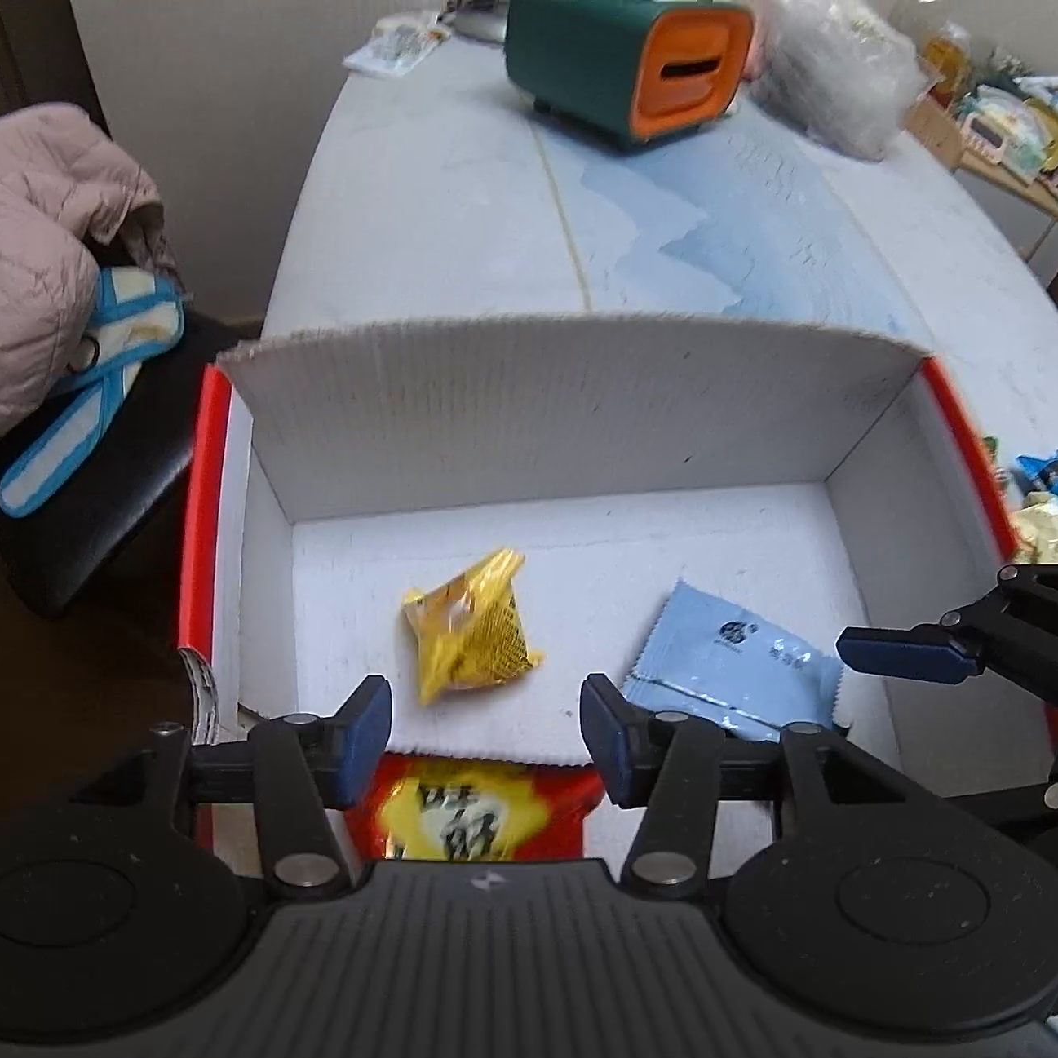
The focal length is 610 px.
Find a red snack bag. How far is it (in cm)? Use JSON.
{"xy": [485, 816], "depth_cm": 16.7}
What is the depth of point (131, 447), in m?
0.63
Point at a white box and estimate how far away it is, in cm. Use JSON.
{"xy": [575, 408], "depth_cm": 22.1}
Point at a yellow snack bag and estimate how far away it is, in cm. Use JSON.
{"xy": [471, 629], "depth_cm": 20.9}
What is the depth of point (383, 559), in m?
0.26
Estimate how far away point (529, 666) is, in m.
0.22
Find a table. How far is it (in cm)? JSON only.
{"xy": [428, 188], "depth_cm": 38.6}
